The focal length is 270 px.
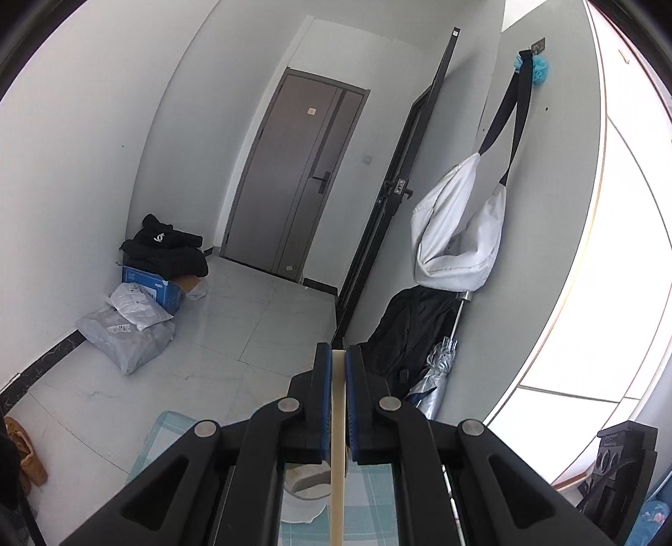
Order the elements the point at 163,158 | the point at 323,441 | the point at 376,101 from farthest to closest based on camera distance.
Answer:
the point at 376,101 > the point at 163,158 > the point at 323,441

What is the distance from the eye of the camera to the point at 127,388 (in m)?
0.695

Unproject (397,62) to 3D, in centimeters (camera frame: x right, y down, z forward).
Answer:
(59.3, -207.1, 196.0)

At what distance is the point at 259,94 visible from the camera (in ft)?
6.234

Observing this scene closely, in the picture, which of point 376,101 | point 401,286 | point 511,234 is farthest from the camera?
point 376,101

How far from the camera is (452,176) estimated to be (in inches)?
18.75

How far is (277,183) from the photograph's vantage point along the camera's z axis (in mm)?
2304

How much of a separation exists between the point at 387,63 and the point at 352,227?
1724 millimetres

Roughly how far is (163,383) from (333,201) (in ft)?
6.516

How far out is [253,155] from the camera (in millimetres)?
2218

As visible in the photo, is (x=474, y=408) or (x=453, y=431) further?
(x=474, y=408)

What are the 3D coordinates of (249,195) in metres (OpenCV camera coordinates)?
(-0.804, -0.728, 2.326)

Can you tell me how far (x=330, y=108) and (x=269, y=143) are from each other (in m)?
0.650

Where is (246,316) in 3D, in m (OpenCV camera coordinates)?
(-0.565, 0.268, 1.597)

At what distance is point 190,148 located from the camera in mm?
1315

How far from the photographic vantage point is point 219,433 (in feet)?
0.197

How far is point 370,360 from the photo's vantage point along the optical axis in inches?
21.38

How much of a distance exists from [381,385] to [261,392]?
3.624 ft

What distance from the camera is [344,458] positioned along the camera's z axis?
0.101m

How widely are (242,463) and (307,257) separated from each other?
97.42 inches

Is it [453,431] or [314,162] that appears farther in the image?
[314,162]

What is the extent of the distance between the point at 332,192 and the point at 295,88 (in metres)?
1.103
